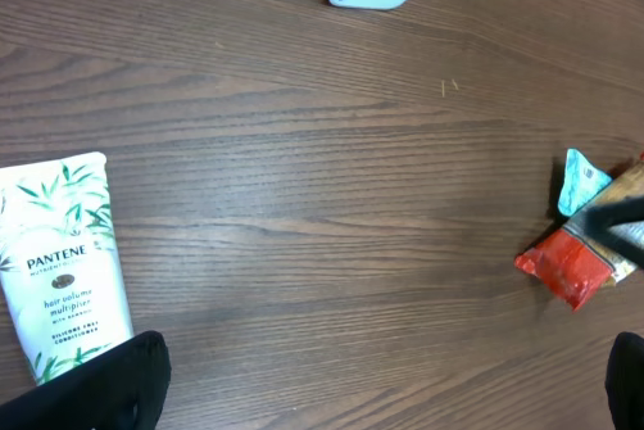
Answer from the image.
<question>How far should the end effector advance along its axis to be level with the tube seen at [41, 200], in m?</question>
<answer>about 0.171m</answer>
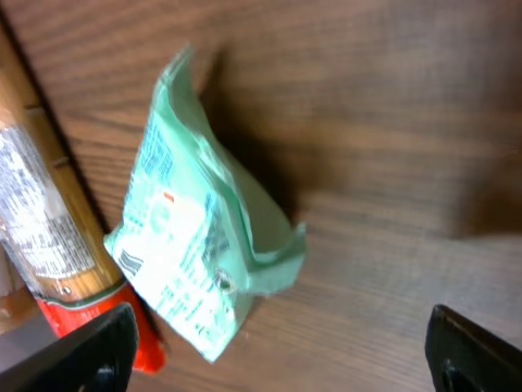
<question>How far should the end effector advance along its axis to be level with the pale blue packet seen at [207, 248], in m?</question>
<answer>about 0.029m</answer>
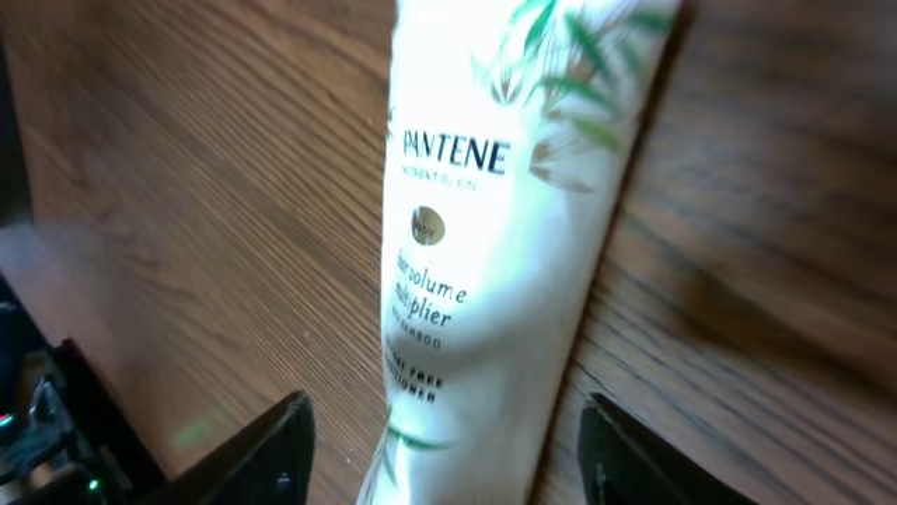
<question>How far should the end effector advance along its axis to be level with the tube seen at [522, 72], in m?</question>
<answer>about 0.017m</answer>
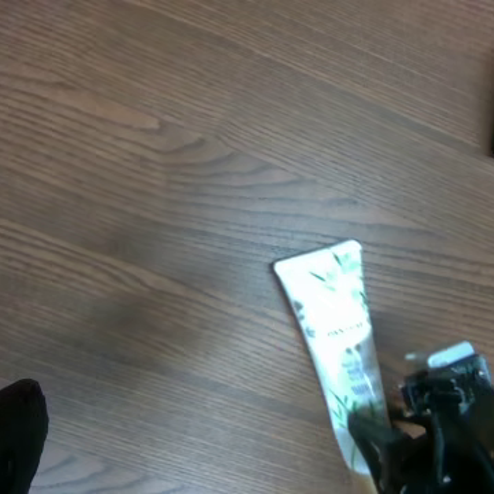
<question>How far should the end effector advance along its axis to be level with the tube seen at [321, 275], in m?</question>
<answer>about 0.265m</answer>
